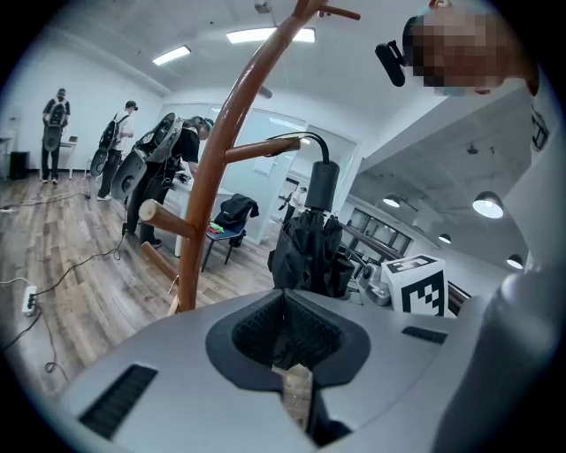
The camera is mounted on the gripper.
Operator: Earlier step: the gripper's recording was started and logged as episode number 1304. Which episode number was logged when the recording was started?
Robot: The recording was logged as episode number 1304.
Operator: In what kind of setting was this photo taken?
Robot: A bright indoor room with wood-look flooring
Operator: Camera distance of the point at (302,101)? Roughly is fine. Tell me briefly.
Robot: About 2.1 m.
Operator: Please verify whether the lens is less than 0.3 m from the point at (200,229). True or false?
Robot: True.
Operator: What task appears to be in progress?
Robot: Handling a black umbrella at a wooden rack
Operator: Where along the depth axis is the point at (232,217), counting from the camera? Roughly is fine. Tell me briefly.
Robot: Roughly 1.5 m.
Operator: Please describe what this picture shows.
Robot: A wide-angle view over a grey gripper shows a folded black umbrella beside a brown wooden rack with pegs, in a bright room where several people wearing backpack-like equipment are standing.
